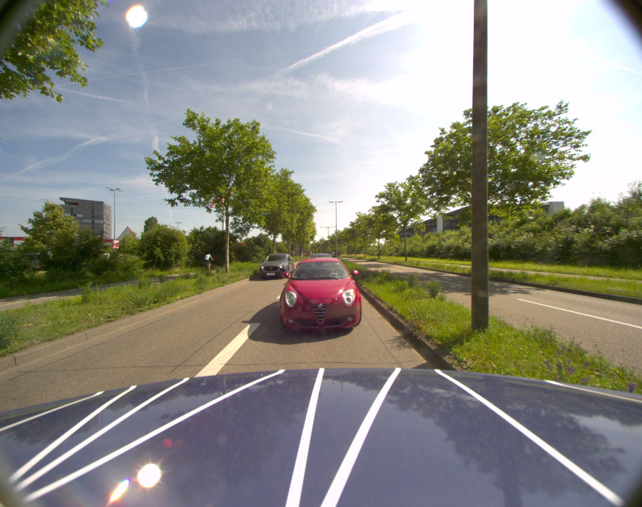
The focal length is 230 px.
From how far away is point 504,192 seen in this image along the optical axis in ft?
45.3

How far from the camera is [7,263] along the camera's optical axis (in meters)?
9.59

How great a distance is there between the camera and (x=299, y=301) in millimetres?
4312

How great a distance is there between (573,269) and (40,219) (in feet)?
135

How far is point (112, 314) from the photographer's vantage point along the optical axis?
234 inches

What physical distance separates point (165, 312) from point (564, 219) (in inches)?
1480

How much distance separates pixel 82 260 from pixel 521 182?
81.5ft

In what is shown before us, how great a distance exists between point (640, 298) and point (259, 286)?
47.5 feet

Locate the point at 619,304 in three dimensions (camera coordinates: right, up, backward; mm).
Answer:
(9484, -1545, -7195)

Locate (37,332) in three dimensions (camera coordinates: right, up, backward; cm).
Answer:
(-585, -158, -463)

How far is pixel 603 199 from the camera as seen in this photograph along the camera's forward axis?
23.9 metres

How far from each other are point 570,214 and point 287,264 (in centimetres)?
3137

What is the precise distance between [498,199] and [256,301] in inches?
617

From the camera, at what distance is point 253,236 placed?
5303 centimetres

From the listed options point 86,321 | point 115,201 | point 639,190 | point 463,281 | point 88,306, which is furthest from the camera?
point 115,201

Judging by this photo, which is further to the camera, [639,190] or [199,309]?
[639,190]

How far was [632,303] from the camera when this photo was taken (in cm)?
694

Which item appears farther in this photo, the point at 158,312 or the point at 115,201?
the point at 115,201

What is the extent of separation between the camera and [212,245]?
2724cm

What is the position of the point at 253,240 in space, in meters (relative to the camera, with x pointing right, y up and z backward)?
(-15.82, 3.62, -51.84)

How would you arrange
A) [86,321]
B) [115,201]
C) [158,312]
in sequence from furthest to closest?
[115,201]
[158,312]
[86,321]

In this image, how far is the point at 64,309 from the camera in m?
6.55

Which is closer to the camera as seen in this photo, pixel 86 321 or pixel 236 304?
pixel 86 321
